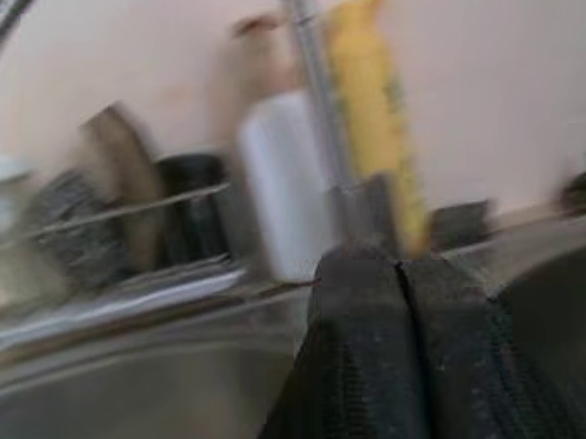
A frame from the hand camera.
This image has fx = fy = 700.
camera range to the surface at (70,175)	18.9in
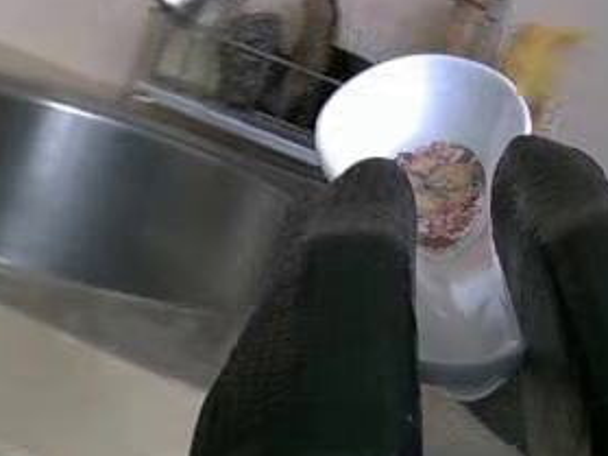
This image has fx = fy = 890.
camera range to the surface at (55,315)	11.9in
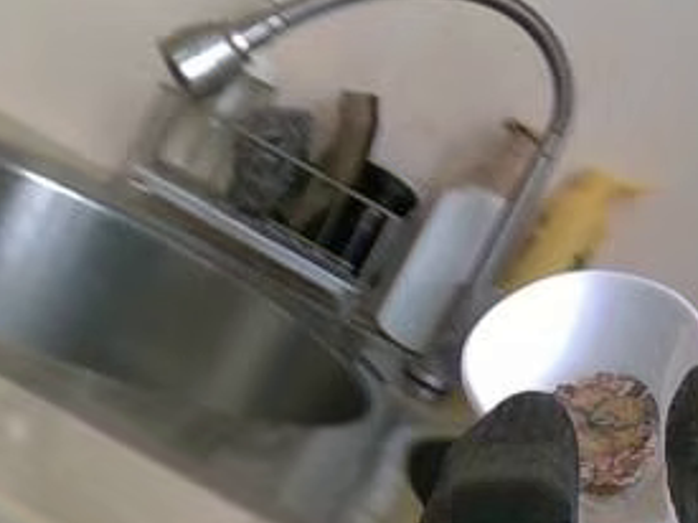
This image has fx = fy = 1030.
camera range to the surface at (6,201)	28.4in
